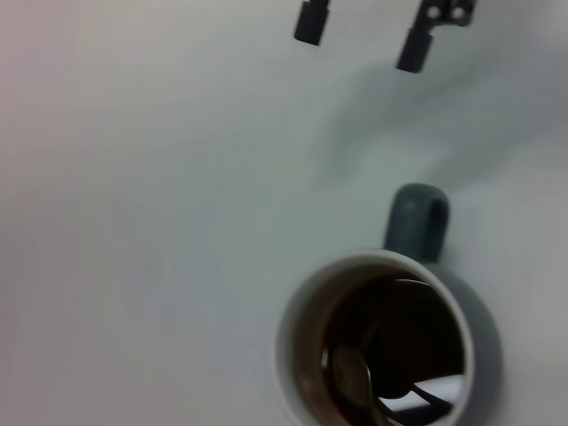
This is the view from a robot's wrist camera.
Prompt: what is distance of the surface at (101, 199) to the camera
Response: 15.6 in

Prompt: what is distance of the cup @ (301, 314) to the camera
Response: 10.1 in

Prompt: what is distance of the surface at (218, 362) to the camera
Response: 13.0 in

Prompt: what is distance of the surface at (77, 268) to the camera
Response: 15.8 in

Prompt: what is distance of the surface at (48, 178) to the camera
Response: 16.9 in

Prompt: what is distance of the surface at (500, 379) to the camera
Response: 10.0 in

